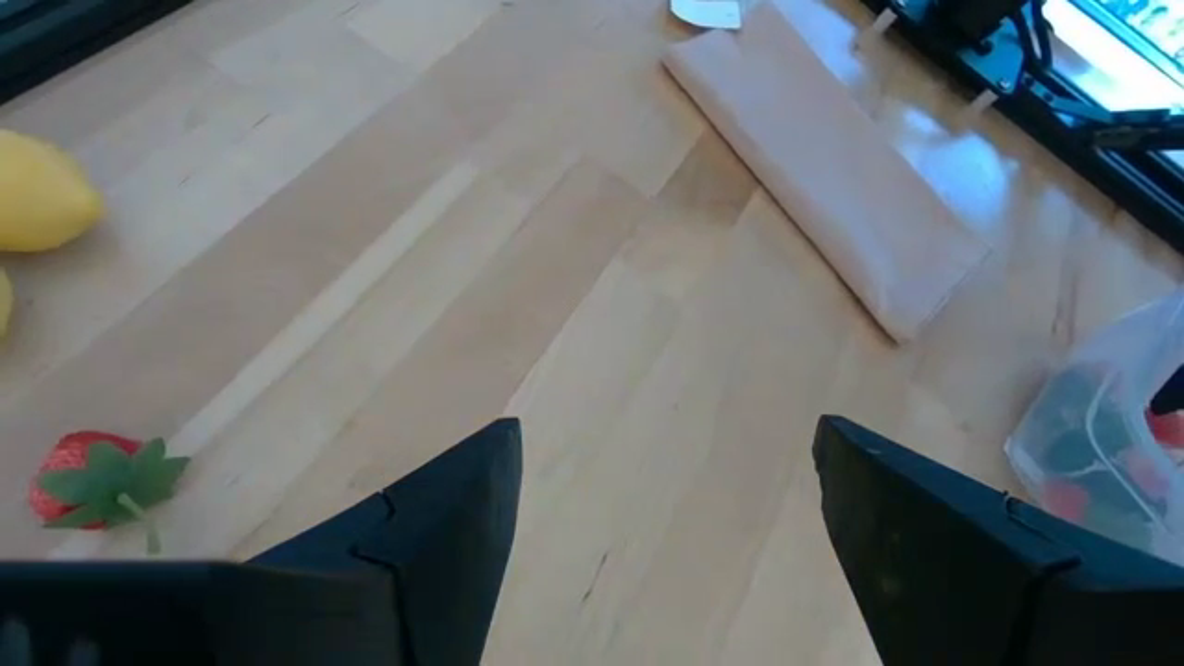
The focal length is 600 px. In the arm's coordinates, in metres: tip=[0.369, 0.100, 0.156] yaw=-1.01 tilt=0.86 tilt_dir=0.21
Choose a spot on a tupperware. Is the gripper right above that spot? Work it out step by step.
Tupperware: pixel (1109, 430)
Spot straight below the gripper: (483, 541)
Gap right in the image ~ 0.296 m
Gap up in the image ~ 0.056 m
Image right, in the arm's axes = (cos(yaw), sin(yaw)) = (cos(-1.01), sin(-1.01)) = (0.532, -0.847)
Image up, in the arm's axes = (-sin(yaw), cos(yaw)) = (0.847, 0.532)
Move = gap right * image right + gap up * image up = 0.296 * (0.532, -0.847) + 0.056 * (0.847, 0.532) = (0.205, -0.221) m
Goal = tip + move = (0.369, 0.100) + (0.205, -0.221) = (0.574, -0.121) m
Distance to move = sqrt(0.205**2 + (-0.221)**2) = 0.301 m
Lined up (within 0.02 m)? 0.301 >= 0.02, so no
